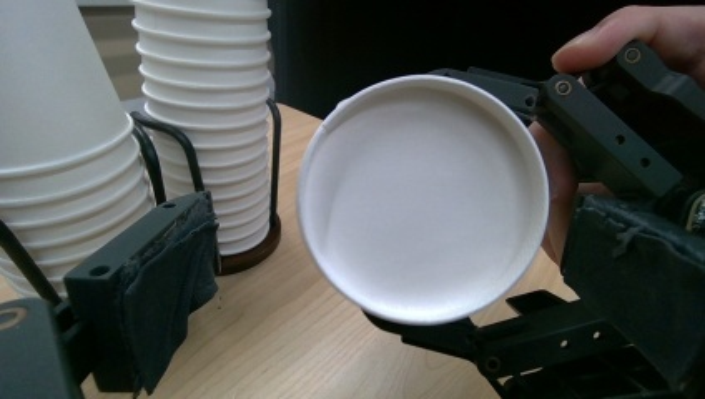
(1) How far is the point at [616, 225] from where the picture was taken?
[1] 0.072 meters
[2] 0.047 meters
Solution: [1] 0.072 meters
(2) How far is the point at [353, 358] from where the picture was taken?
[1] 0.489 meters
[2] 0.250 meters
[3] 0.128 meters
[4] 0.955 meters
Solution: [2] 0.250 meters
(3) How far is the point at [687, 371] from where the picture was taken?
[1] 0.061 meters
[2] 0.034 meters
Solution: [1] 0.061 meters
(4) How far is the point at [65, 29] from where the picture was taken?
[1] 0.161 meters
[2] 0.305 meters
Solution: [1] 0.161 meters
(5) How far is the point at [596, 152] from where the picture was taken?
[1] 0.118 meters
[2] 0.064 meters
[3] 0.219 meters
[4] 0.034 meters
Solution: [1] 0.118 meters
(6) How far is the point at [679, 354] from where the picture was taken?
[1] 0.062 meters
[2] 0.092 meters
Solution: [1] 0.062 meters
